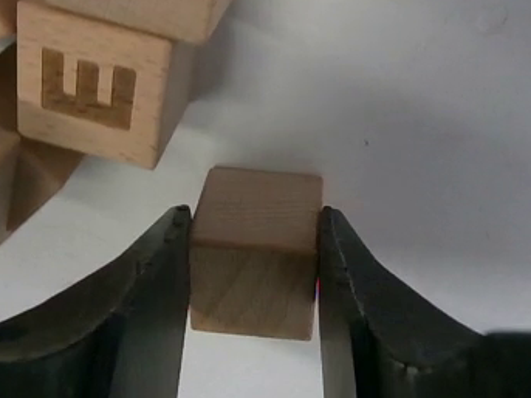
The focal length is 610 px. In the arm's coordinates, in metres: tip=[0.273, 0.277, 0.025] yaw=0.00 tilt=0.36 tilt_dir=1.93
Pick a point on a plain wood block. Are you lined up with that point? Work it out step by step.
Plain wood block: pixel (253, 247)
Where the gripper would land: (255, 222)
Offset right in the picture: about 0.002 m
Offset up in the picture: about 0.005 m, after correcting for the viewing angle (in raw pixels, the point is below the landing spot)
Picture right, in the arm's axes = (cos(yaw), sin(yaw)) = (cos(0.00), sin(0.00)) = (1.000, 0.000)
Picture up, in the arm's axes = (-sin(yaw), cos(yaw)) = (0.000, 1.000)
Move = offset right * picture right + offset up * picture up = 0.002 * (1.000, 0.000) + 0.005 * (0.000, 1.000) = (0.002, 0.005) m
Target = tip + move = (0.273, 0.277) + (0.002, 0.005) = (0.275, 0.282) m
Length of the move = sqrt(0.002^2 + 0.005^2) = 0.005 m
Lined up (within 0.02 m)? 0.005 < 0.02, so yes
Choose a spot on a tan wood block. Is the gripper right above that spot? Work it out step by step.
Tan wood block: pixel (126, 120)
Where the gripper would land: (255, 222)
Offset right in the picture: about -0.022 m
Offset up in the picture: about 0.035 m
Picture right, in the arm's axes = (cos(yaw), sin(yaw)) = (cos(0.00), sin(0.00)) = (1.000, 0.000)
Picture up, in the arm's axes = (-sin(yaw), cos(yaw)) = (0.000, 1.000)
Move = offset right * picture right + offset up * picture up = -0.022 * (1.000, 0.000) + 0.035 * (0.000, 1.000) = (-0.022, 0.035) m
Target = tip + move = (0.273, 0.277) + (-0.022, 0.035) = (0.251, 0.312) m
Length of the move = sqrt((-0.022)^2 + 0.035^2) = 0.041 m
Lined up (within 0.02 m)? 0.041 >= 0.02, so no
